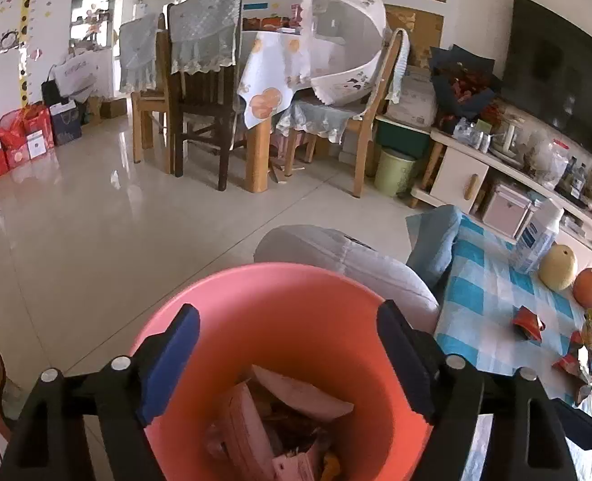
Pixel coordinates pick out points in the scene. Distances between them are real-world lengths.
The direct distance between pixel 358,264 and pixel 212,389 works out to 0.218m.
Taking pixel 212,389 as the reference, pixel 358,264 is farther away by 0.058m.
Looking through the camera, pixel 417,202 is about 1.459m away.
Between pixel 331,335 and pixel 466,141, the one more in the foreground is pixel 331,335.
The depth of pixel 253,101 is 1.047m.
